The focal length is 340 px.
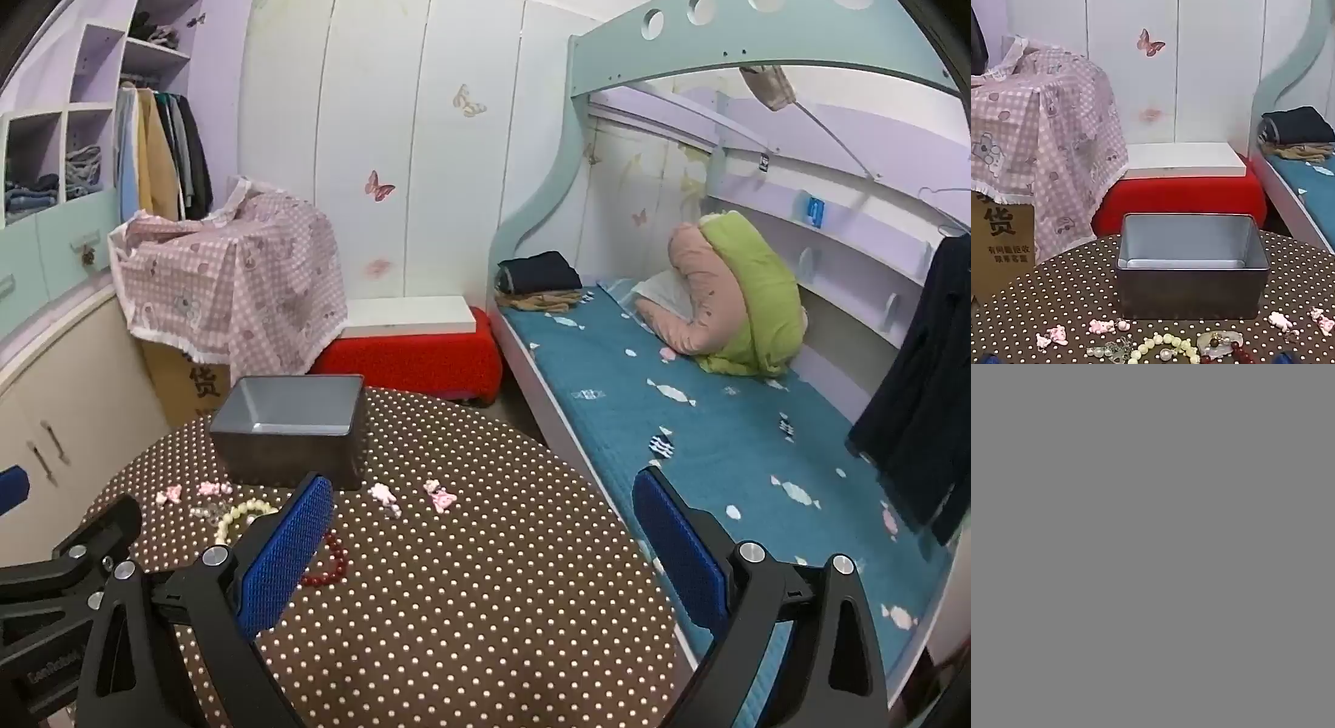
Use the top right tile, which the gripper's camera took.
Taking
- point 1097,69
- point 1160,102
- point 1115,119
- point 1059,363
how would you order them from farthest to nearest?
point 1160,102 → point 1115,119 → point 1097,69 → point 1059,363

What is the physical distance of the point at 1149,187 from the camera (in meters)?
1.40

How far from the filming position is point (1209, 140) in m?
1.72

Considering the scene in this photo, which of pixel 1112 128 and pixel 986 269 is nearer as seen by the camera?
pixel 986 269

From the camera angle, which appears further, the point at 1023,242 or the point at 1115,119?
the point at 1115,119

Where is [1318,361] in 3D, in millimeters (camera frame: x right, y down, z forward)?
(166, 164, 269)

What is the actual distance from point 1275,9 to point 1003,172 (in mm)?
1391

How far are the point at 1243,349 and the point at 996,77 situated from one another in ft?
4.38

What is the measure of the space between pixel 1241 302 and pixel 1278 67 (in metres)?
1.50

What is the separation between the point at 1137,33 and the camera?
1468 millimetres

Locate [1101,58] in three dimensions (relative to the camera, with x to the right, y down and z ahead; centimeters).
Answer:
(-22.8, -58.5, 150.8)

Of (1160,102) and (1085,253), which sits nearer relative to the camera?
(1085,253)

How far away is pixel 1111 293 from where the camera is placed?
1.186ft

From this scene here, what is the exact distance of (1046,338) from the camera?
0.29 meters

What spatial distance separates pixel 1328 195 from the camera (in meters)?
1.16

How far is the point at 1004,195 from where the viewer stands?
34.16 inches

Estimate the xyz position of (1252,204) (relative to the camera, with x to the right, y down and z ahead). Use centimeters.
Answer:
(44.3, 9.0, 147.3)

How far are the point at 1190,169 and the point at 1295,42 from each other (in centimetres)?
85.1

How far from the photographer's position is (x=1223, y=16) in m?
1.44

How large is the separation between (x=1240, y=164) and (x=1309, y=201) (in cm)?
39.7

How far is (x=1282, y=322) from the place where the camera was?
0.31m

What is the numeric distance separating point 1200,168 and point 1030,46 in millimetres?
910

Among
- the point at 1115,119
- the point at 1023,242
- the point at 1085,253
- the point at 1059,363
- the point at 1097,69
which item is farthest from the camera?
the point at 1115,119
